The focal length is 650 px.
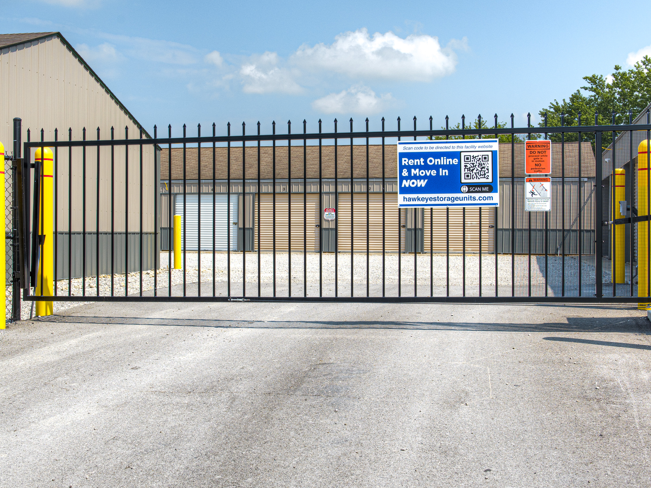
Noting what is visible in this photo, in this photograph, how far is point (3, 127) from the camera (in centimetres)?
1286

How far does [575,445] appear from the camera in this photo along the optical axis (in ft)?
12.6

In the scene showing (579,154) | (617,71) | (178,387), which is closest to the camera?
(178,387)

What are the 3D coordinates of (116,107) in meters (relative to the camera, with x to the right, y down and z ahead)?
(-5.43, -3.56, 16.84)

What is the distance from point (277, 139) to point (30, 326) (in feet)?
11.8

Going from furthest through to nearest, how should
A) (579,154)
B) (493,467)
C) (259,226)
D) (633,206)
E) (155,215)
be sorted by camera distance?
(155,215)
(259,226)
(633,206)
(579,154)
(493,467)

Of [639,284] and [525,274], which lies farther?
[525,274]

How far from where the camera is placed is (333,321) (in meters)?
8.00

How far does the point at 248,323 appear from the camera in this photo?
307 inches

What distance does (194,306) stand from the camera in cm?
935

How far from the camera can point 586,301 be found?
6541mm

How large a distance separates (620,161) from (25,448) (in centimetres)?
1703

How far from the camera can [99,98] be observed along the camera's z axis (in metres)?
16.0

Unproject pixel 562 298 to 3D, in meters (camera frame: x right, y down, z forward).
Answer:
(2.38, 0.54, 6.59)

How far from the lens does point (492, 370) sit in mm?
5434

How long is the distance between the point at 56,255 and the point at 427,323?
441 centimetres

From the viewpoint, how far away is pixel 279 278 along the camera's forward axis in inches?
607

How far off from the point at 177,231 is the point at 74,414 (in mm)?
11848

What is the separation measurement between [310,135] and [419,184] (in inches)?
51.1

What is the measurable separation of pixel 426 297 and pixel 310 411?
9.75 feet

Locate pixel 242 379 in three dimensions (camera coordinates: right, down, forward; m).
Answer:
(-0.66, 1.08, 5.21)

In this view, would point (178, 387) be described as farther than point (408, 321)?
No

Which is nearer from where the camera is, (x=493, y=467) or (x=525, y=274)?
(x=493, y=467)
